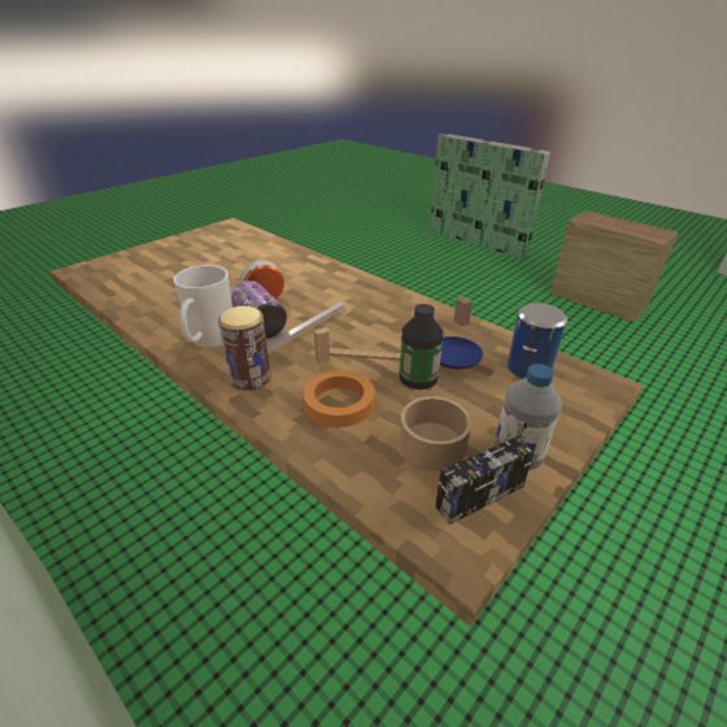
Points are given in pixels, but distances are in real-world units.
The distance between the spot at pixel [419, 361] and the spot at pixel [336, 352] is 17.4 centimetres.
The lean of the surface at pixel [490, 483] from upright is 0°.
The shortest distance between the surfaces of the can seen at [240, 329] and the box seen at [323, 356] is 8.3 centimetres.
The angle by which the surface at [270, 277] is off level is 89°.
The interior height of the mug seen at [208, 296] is 11.9 centimetres.
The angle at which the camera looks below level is 36°.
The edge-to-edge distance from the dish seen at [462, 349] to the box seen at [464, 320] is 5.8 centimetres.
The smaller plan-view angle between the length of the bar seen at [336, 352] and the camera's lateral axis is 7°.
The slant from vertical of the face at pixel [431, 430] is 89°.
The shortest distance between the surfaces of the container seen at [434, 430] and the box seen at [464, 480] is 3.9 centimetres.
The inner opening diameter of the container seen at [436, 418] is 8.4 centimetres.
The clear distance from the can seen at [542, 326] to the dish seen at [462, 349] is 4.1 centimetres.
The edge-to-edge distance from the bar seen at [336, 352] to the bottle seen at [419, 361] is 2.2 centimetres.
